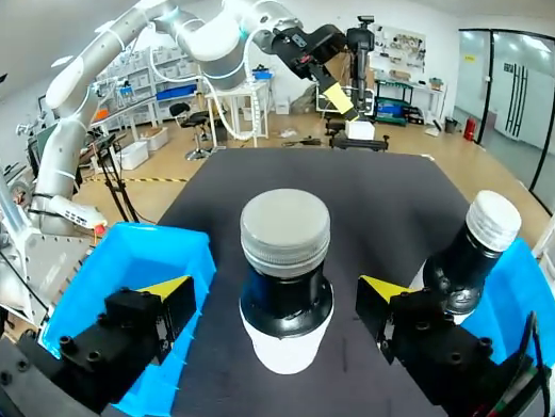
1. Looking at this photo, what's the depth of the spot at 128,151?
2.32 metres
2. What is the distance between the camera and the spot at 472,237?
0.10 metres
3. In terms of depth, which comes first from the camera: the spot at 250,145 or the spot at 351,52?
The spot at 351,52
